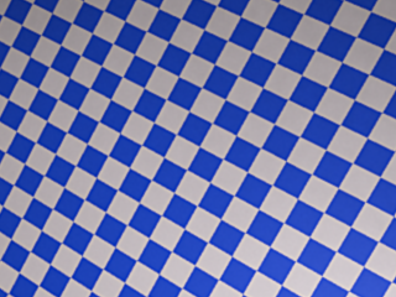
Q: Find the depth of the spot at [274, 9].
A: Approximately 28.5 cm
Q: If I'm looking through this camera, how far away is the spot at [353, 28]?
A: Approximately 28.0 cm
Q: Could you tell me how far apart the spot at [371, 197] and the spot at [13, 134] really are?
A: Approximately 21.6 cm
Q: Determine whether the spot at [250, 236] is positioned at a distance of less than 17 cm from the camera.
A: No
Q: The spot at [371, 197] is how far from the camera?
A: Approximately 27.2 cm
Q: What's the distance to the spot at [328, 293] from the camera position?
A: Approximately 27.0 cm
